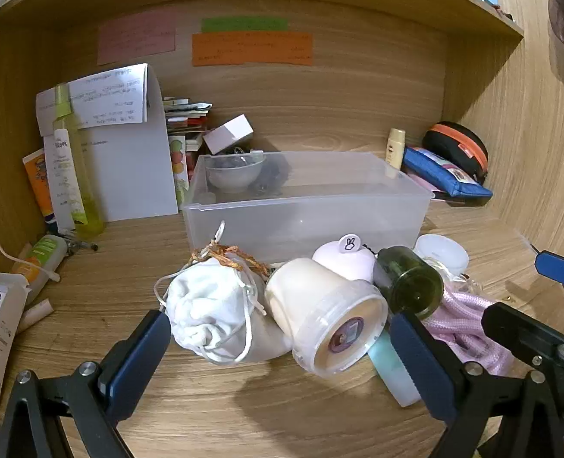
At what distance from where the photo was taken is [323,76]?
0.422 metres

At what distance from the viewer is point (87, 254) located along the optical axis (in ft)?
0.897

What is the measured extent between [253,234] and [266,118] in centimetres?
28.3

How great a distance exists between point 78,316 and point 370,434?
26.5 centimetres

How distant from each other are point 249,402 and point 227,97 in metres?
0.439

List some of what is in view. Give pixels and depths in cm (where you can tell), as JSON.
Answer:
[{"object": "small bowl", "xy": [235, 171], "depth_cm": 37.4}, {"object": "white drawstring pouch", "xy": [211, 307], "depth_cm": 14.9}, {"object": "cream tub", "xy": [324, 311], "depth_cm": 13.9}, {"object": "dark green bottle", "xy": [410, 281], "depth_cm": 15.0}, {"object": "clear plastic bin", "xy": [306, 213]}]

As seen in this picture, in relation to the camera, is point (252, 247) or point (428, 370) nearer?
point (428, 370)

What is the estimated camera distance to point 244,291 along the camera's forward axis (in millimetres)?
161

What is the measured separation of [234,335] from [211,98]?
1.315ft

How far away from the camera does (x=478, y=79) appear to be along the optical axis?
1.155 feet

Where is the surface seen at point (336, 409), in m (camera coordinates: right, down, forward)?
(0.036, 0.116, 0.140)

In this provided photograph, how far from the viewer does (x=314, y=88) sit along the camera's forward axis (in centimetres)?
43.2

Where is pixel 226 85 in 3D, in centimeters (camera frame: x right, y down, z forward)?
(-9.4, -24.6, 40.2)

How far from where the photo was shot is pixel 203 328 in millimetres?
142

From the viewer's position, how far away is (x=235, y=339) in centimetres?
14.3

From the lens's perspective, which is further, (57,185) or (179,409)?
(57,185)

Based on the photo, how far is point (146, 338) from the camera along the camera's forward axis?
0.264ft

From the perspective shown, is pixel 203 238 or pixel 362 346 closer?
pixel 362 346
